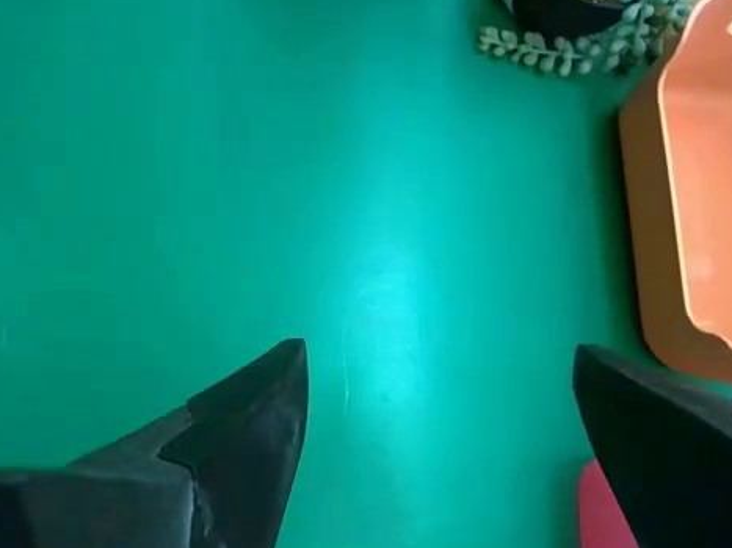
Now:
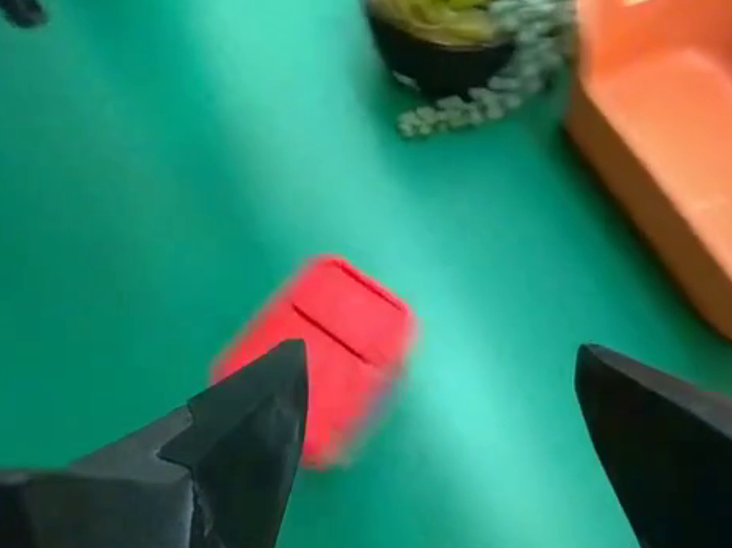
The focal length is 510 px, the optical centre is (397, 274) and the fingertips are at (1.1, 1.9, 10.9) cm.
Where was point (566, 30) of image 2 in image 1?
[664, 26]
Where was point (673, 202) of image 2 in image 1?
[669, 215]
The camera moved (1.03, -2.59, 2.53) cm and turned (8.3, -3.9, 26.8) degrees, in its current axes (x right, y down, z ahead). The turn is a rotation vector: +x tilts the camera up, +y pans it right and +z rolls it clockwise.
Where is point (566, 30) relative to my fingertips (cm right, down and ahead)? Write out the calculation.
Match in image 1: (664, 26)
Lens distortion: small, but there's too little parallax to triangulate reliably
Estimated depth ≈ 27.7 cm
Right of the camera ≈ 9.3 cm
Down from the camera ≈ -13.4 cm
From the fingertips = (right, down, depth) - fingertips = (9.3, -13.4, 27.7) - (1.1, 1.9, 10.9) = (8.2, -15.3, 16.8) cm
Between the fingers? no
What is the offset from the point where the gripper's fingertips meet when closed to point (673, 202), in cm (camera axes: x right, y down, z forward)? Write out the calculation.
Match in image 1: (669, 215)
Lens distortion: small
Corrected for the turn = (669, 215) rotated by (-8.3, 3.9, -26.8) degrees = (666, 160)
Parallax in y = 160 - 202 = -42 px
Pixels from centre = 160 - 274 = -114 px
Depth = (focal length · move down - pixels from centre · move ahead) / parallax = (510 · (-2.59) - (-114) · 2.53) / (-42) = (-1320.9 - (-288.42)) / (-42) = -1032.48 / (-42) = 24.6 cm
Right of the camera = (x - centre x) · depth / focal length = (673 - 397) · 24.6 / 510 = 13.3 cm
Down from the camera = (y - centre y) · depth / focal length = (202 - 274) · 24.6 / 510 = -3.5 cm
From the fingertips = (right, down, depth) - fingertips = (13.3, -3.5, 24.6) - (1.1, 1.9, 10.9) = (12.2, -5.4, 13.7) cm
Between the fingers? no
